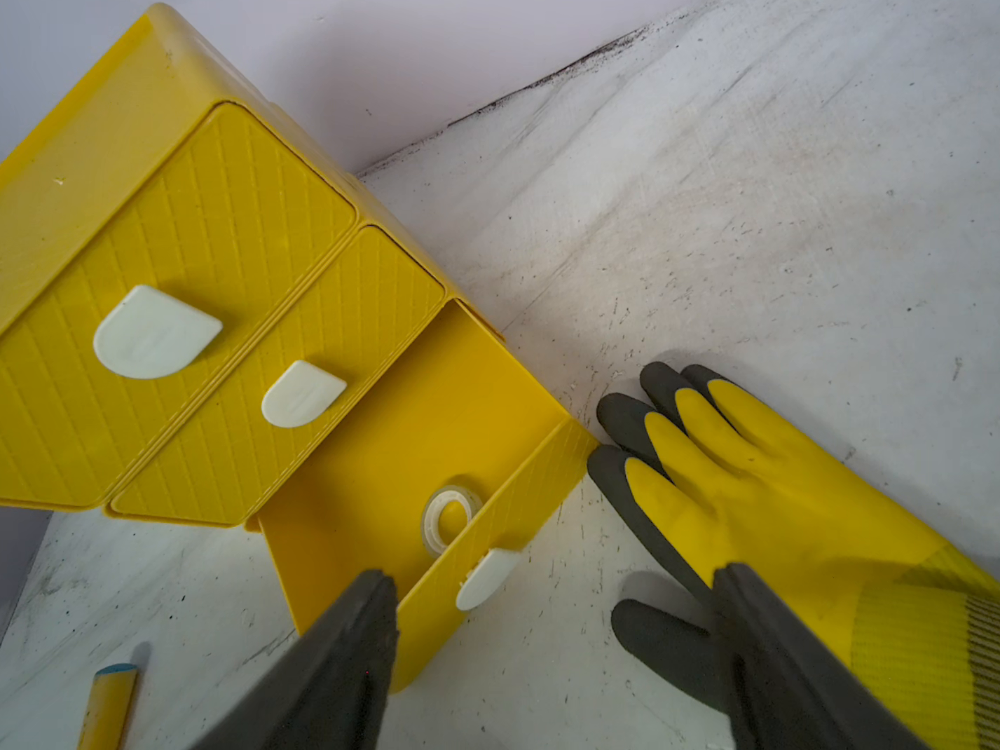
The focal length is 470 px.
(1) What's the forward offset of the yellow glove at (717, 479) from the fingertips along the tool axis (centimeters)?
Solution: 11.5
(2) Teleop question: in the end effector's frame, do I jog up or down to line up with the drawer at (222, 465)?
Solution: down
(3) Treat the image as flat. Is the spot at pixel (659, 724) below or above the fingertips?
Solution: below
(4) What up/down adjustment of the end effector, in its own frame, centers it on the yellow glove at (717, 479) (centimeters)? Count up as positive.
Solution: -8.2
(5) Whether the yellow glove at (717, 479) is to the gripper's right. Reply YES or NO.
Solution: YES
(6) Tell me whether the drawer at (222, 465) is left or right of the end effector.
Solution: left
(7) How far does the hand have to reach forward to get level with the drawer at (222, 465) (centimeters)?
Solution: 13.2
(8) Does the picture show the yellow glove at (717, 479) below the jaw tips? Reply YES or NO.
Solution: NO
